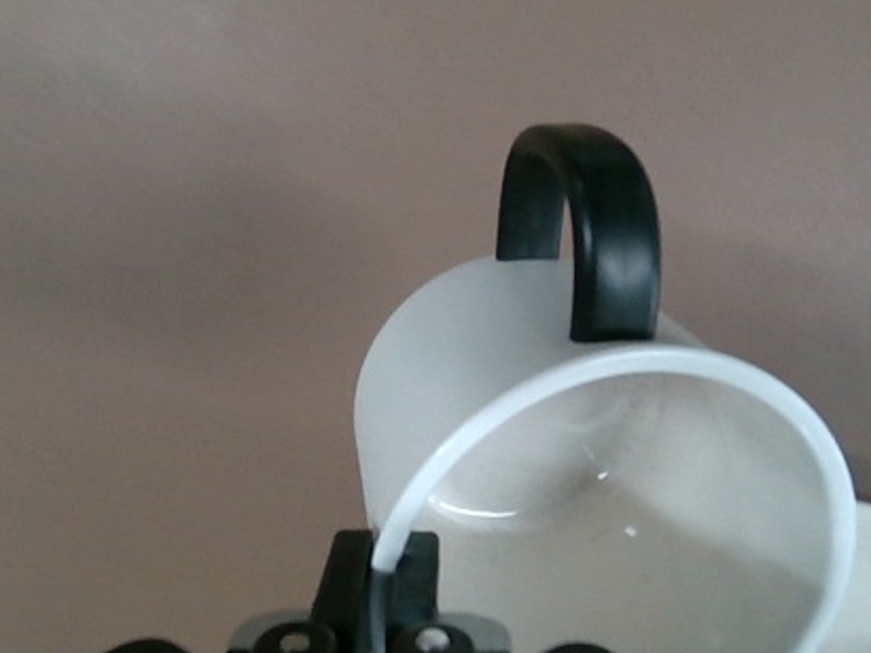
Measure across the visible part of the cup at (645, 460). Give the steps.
Real size ≈ 11.4 cm
Opposite edges: (413, 294), (841, 600)
Size in pixels = √((841 - 413)² + (600 - 294)²) = 526 px
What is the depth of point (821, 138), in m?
0.423
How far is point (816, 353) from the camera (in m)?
0.441
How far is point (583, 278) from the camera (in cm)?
14.6
